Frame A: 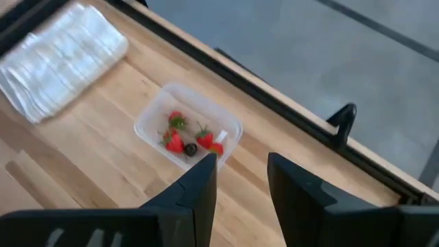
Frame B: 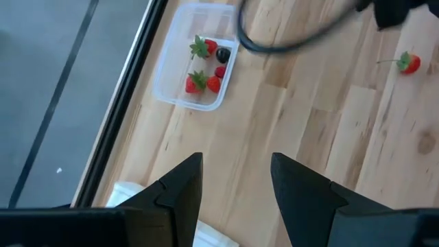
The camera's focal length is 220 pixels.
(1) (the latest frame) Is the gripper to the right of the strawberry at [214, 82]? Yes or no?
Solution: Yes.
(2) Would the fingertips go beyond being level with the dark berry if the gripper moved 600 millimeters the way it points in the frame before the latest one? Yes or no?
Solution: Yes.
